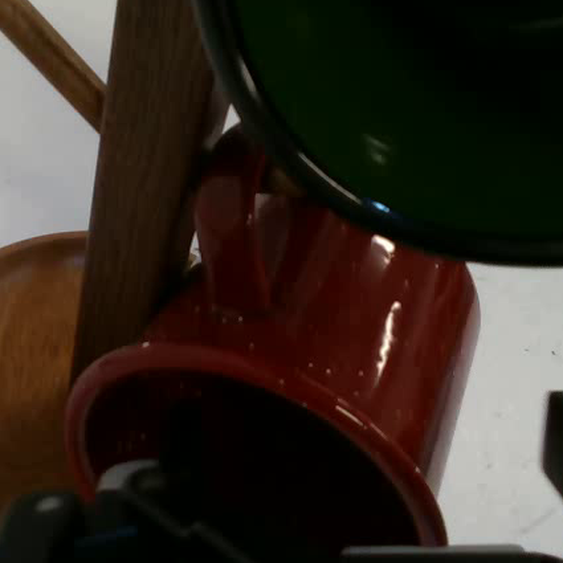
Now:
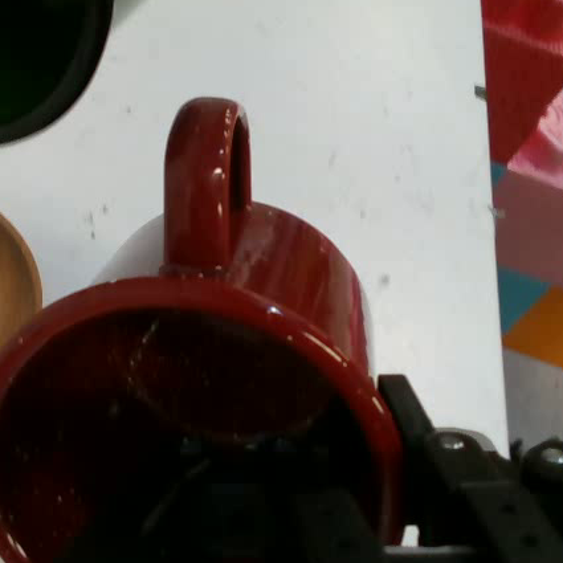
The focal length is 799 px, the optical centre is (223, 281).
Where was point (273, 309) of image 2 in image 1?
moved
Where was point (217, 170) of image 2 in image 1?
moved
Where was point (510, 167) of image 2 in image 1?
out of view
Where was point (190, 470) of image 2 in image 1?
moved
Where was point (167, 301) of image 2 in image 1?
moved
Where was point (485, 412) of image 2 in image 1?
out of view
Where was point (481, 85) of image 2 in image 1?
out of view
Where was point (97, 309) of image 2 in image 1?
moved
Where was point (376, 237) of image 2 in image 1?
out of view
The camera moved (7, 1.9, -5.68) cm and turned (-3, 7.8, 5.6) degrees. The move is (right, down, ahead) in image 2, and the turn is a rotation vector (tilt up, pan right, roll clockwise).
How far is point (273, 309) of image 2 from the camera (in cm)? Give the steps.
Same point in image 1: it moved, so can't triangulate
Depth ≈ 13.3 cm
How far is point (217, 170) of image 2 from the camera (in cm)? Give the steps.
Same point in image 1: it moved, so can't triangulate
Depth ≈ 14.0 cm
